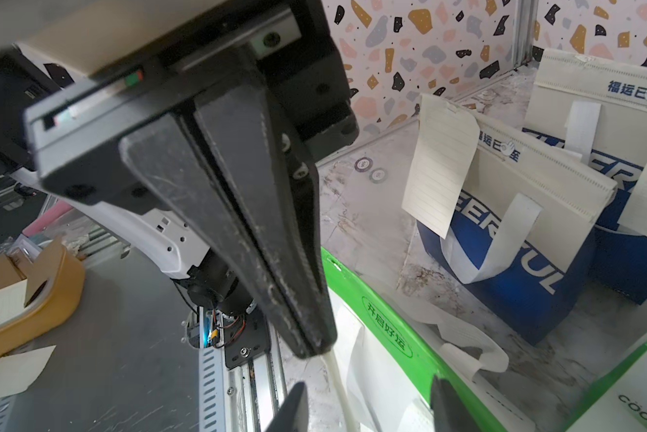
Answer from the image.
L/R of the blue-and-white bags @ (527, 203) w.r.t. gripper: Right
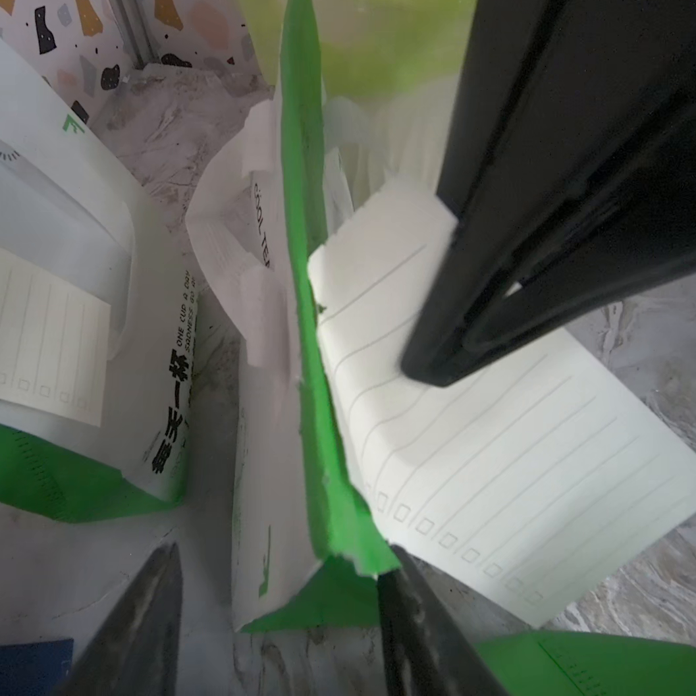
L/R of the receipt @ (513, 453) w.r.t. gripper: Right
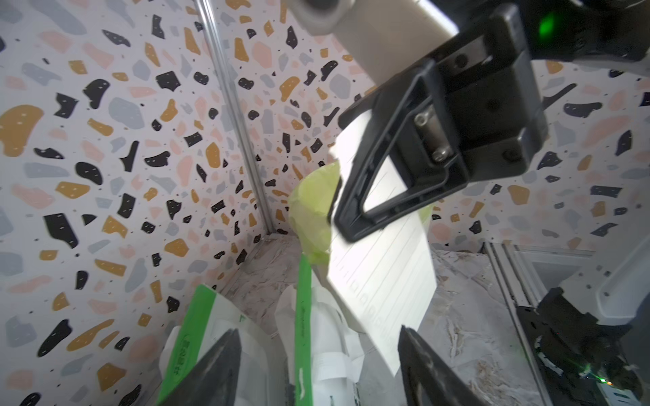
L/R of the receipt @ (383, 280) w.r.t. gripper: Right
